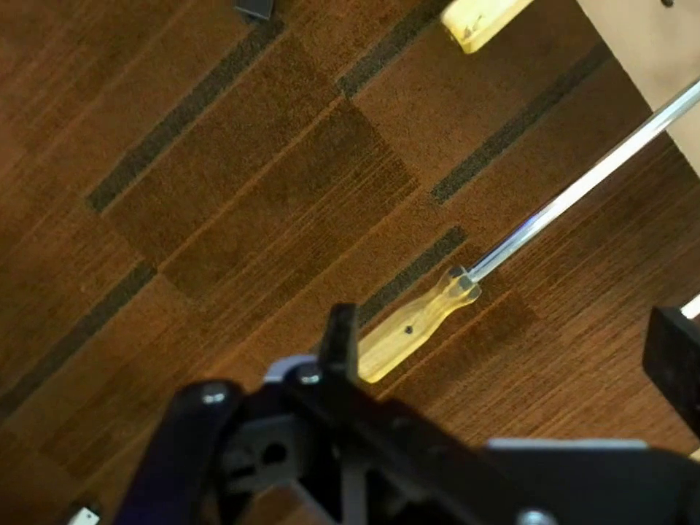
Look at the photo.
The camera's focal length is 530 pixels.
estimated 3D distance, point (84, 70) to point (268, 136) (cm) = 41
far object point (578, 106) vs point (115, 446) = point (115, 446)
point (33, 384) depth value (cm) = 146
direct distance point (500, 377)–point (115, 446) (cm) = 106
